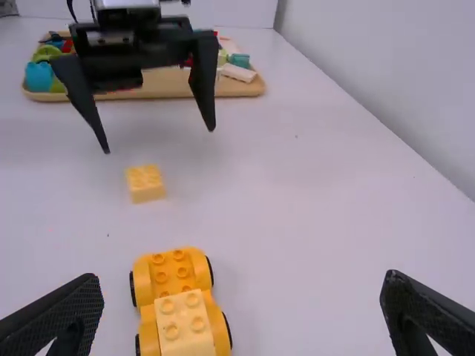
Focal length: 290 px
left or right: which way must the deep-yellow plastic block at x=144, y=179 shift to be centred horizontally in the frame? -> right
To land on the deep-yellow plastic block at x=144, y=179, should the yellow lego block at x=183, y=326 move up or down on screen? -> up
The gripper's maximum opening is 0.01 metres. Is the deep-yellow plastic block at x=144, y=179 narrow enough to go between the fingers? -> No.
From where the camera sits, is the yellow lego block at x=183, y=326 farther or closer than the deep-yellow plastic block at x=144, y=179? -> closer
